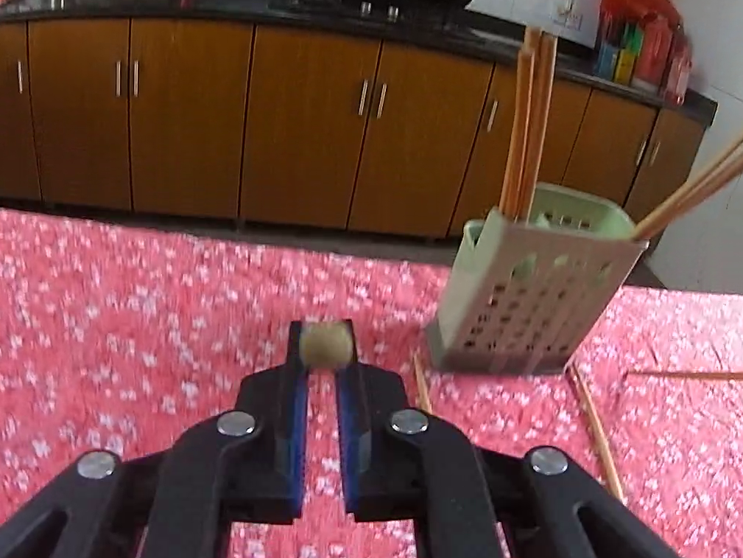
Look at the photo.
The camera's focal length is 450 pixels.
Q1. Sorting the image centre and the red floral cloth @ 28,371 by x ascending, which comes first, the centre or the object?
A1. the object

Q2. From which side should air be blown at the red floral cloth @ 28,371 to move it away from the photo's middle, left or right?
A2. right

